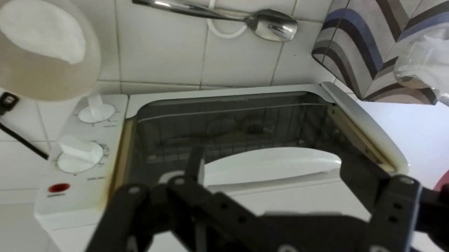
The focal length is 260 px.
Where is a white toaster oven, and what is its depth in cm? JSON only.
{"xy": [265, 128], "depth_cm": 39.0}
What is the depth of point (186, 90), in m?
0.390
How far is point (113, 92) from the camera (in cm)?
37.1
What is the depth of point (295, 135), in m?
0.395
